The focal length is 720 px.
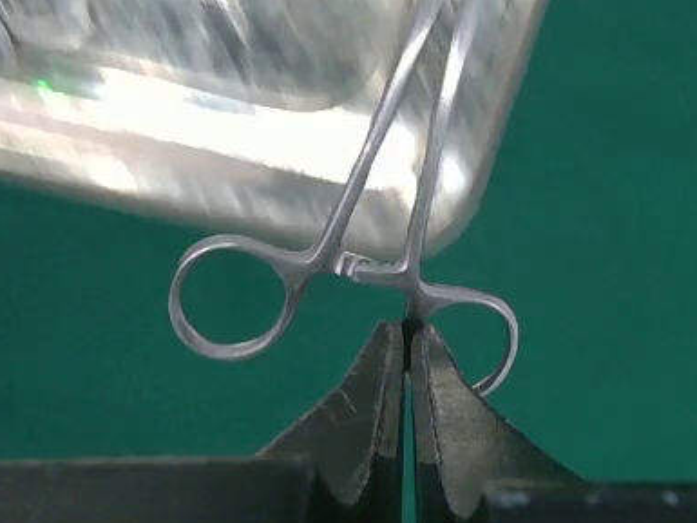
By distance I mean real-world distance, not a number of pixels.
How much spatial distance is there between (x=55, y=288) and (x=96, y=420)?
58mm

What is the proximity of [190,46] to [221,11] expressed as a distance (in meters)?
0.01

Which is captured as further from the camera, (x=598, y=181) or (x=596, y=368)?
(x=596, y=368)

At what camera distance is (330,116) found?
23.0 centimetres

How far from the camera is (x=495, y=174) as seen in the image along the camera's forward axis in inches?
9.36

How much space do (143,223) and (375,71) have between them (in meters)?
0.09

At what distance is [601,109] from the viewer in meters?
0.23

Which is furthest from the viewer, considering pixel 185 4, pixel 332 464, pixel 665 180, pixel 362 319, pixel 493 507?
pixel 362 319

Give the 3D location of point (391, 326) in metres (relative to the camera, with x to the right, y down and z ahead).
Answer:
(0.009, 0.013, 0.143)

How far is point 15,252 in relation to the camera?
25.3 centimetres

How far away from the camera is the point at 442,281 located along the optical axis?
0.26 m

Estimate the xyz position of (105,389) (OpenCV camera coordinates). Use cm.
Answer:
(-9.1, 4.8, 27.7)

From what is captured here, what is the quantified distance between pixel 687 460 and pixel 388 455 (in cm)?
26.0

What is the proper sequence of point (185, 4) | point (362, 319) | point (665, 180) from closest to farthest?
point (185, 4) < point (665, 180) < point (362, 319)

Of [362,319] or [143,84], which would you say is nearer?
[143,84]

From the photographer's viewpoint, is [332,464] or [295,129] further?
[295,129]

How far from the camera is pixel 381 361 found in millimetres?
120

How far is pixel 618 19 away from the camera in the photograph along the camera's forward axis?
21.5cm

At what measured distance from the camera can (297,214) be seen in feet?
0.80

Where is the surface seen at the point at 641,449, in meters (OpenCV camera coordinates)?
(0.123, 0.079, 0.290)

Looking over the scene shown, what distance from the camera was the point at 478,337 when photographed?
26.6 cm

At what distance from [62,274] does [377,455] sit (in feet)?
0.66

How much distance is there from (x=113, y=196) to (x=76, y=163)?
15 millimetres
